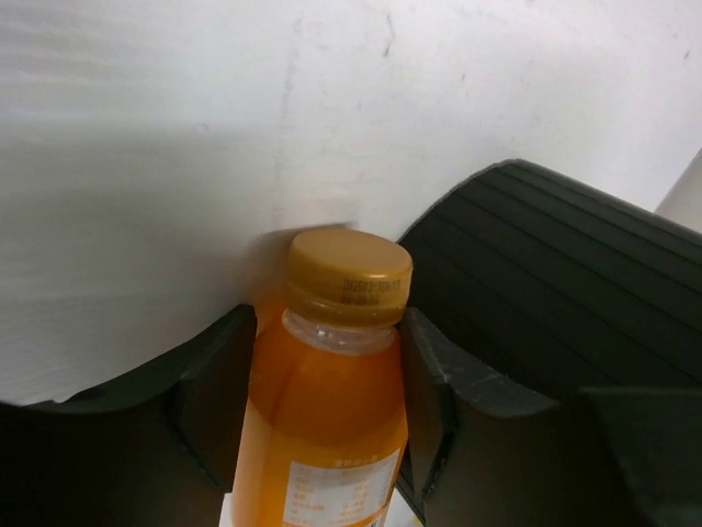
[request] how far behind the surface at (72, 30), depth-wise, is the surface at (239, 410)? (Unit: mm)
[reply] ~51mm
[request] Ranking the surface at (519, 448) and the surface at (77, 387) by distance from the camera, which comes out farther?
[reply] the surface at (77, 387)
[request] Compute the depth of the surface at (612, 363) in camera coordinates. (Unit: mm)
[reply] ~133mm
[request] How far is the surface at (68, 345) from me, looking through this camera? (Unit: mm)
[reply] ~110mm
[request] The surface at (385, 262) is how far from the camera? (Unit: mm)
[reply] ~127mm
